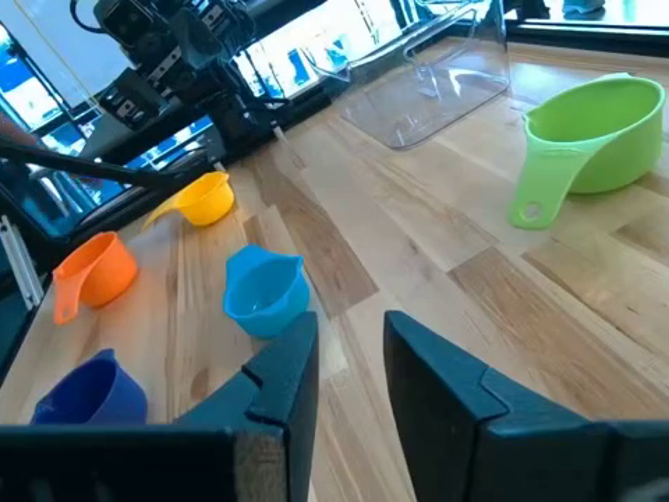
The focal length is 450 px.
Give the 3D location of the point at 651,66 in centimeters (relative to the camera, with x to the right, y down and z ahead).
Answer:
(27.6, -16.1, 40.3)

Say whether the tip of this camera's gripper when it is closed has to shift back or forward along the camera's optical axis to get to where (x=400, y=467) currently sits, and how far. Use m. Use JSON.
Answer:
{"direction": "forward", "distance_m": 0.115}

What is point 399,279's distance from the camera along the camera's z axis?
13.09 inches

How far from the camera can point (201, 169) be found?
0.706 metres

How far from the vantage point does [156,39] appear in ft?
1.634

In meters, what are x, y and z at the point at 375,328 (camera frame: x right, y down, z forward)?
(0.027, 0.052, 0.305)

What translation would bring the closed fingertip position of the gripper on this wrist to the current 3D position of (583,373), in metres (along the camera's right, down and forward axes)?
(0.115, 0.040, 0.114)

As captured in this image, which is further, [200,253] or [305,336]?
[200,253]

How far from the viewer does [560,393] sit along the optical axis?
0.722ft

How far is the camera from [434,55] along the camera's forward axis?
1.428 ft

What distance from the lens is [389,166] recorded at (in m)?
0.472

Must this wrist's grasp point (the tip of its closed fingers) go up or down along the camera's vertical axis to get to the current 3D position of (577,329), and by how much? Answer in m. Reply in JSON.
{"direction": "down", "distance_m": 0.023}

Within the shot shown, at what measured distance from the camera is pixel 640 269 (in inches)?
10.00

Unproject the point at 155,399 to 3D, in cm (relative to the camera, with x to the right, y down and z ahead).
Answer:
(-14.1, 11.6, 34.6)

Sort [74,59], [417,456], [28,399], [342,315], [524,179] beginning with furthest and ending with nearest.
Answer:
[74,59] → [28,399] → [342,315] → [524,179] → [417,456]

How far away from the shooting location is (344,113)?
0.651m

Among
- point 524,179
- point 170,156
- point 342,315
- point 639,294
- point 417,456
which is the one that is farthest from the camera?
point 170,156

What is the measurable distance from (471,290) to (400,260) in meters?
0.068

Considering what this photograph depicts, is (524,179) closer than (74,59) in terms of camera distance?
Yes

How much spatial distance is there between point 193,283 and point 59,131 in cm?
302.3

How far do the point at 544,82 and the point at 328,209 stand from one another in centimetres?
25.4

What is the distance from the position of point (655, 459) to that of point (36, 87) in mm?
3412

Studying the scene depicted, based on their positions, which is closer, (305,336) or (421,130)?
(305,336)

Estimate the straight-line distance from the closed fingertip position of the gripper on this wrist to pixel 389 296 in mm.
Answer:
216

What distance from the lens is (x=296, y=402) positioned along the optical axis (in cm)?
6.3

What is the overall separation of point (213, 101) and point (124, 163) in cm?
46.2

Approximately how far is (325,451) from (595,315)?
0.163 m
